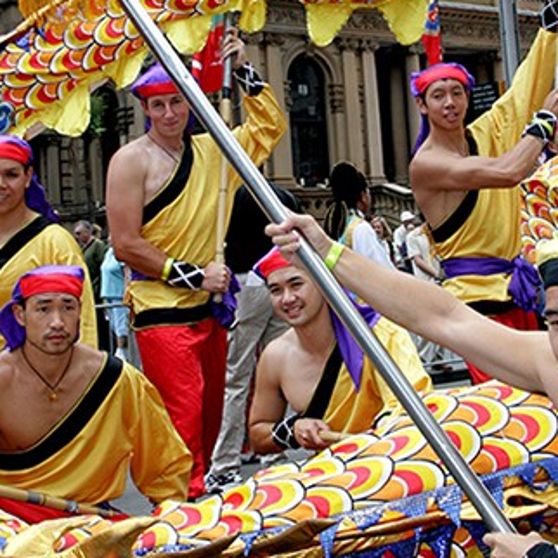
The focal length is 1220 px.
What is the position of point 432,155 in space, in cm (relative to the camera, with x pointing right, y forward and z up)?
(65, 518, 53)

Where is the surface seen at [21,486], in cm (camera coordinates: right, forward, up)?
(-85, 408, -68)

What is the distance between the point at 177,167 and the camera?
506cm

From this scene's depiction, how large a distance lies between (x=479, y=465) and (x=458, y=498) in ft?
0.53

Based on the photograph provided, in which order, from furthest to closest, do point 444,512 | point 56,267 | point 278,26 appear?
point 278,26
point 56,267
point 444,512

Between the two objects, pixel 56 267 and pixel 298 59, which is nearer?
pixel 56 267

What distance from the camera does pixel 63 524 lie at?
11.5 feet

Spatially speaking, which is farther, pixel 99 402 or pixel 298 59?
pixel 298 59

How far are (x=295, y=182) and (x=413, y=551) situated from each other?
81.6ft

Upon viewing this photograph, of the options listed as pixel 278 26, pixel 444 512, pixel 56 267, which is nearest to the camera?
pixel 444 512

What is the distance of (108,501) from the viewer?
4236mm

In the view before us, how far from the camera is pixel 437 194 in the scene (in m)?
5.24

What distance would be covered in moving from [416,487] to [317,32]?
5.43 feet

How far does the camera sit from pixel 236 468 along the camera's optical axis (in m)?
6.26

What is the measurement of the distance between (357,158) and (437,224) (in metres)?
24.4

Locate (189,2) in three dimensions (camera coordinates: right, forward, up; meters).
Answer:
(-0.32, 4.29, 0.98)

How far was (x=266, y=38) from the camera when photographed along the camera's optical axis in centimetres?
2767

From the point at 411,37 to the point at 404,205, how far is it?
2514 centimetres

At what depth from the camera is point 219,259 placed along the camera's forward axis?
16.7 feet

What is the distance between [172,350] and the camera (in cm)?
493

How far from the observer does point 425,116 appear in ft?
17.0

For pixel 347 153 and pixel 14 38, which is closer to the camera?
pixel 14 38

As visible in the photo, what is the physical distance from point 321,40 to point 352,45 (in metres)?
26.1
